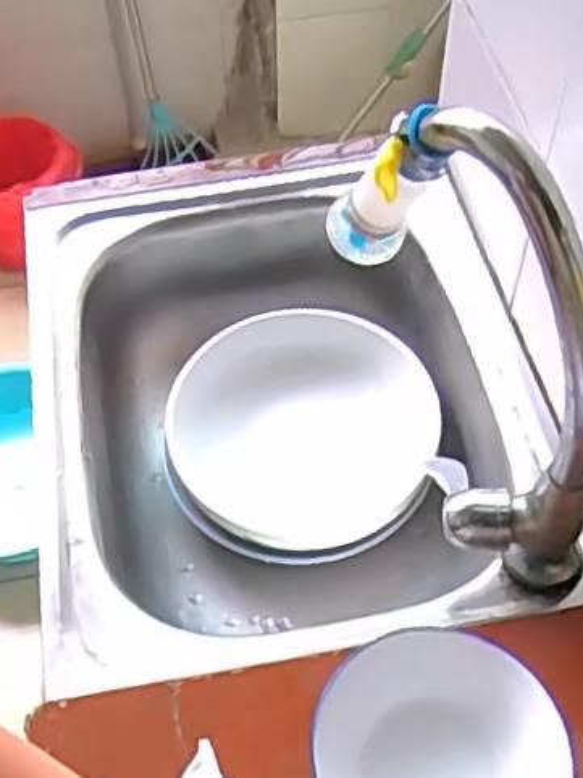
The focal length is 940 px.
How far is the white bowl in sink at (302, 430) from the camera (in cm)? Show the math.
Edge pixels: (164, 426), (442, 426)
Real size ≈ 20.3 cm
Size in pixels = 442 - 164 = 278 px
Distance = focal length · real size / size in pixels = 940 · 20.3 / 278 = 68.6 cm
